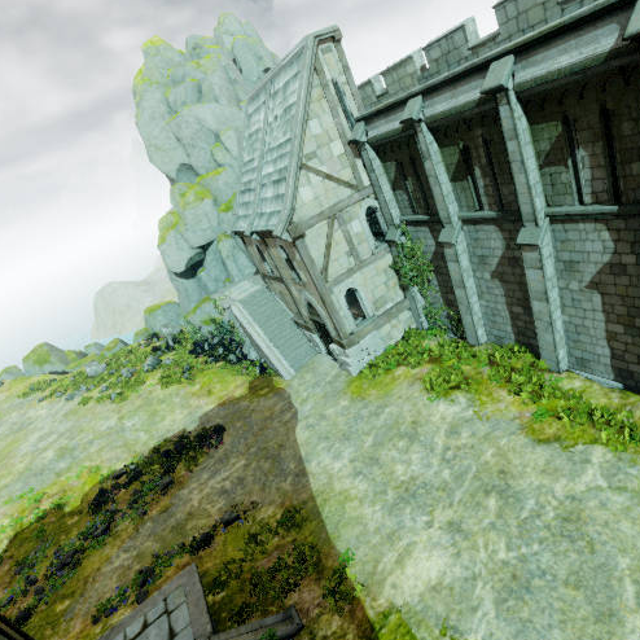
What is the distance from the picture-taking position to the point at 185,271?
109 feet

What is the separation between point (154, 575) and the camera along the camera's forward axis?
1435 centimetres

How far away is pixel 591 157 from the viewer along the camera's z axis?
10.1 m

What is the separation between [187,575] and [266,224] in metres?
13.6

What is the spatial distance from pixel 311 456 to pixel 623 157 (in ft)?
45.2

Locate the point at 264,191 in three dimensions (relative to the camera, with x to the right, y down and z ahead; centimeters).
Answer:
(-249, -608, 2002)

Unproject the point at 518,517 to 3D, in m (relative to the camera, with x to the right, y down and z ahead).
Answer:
(5.02, 4.96, 9.90)

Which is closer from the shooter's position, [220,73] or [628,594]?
[628,594]

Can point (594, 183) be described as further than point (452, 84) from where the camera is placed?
No

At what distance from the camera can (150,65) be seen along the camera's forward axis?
31609 mm

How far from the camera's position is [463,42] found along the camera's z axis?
15346 mm

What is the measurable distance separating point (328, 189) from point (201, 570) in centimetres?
1466

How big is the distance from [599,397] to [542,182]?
672cm

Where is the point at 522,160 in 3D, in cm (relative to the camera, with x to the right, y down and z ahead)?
(575, -451, 1128)

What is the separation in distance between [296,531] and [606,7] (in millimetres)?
15669

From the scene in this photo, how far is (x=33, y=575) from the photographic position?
56.8 feet

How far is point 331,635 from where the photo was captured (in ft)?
32.8

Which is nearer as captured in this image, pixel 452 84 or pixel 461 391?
pixel 452 84

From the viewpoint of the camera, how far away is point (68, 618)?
48.1ft

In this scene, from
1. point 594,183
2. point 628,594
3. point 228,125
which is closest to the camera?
point 628,594

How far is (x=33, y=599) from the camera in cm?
1622

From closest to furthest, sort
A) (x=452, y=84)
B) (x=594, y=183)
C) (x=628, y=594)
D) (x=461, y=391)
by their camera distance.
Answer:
(x=628, y=594) < (x=594, y=183) < (x=452, y=84) < (x=461, y=391)

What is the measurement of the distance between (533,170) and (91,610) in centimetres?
1983
